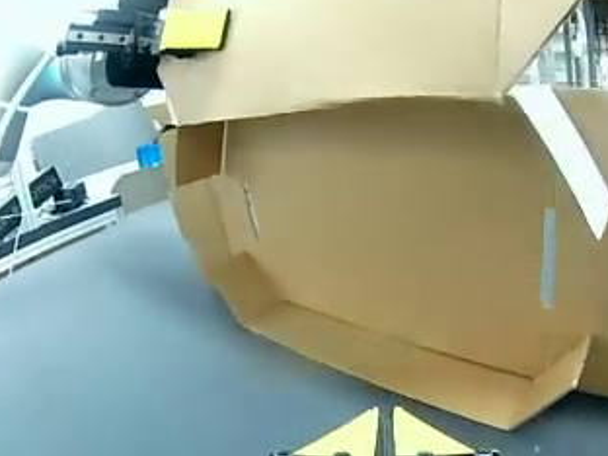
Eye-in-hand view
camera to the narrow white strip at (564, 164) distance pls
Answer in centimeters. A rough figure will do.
9cm
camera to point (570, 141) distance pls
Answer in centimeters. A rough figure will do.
10cm
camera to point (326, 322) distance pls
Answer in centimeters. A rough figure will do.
26cm
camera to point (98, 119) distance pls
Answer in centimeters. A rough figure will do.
286cm
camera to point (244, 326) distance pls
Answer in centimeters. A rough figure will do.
28cm
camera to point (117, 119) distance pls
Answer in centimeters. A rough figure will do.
294cm
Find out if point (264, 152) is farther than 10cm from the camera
yes
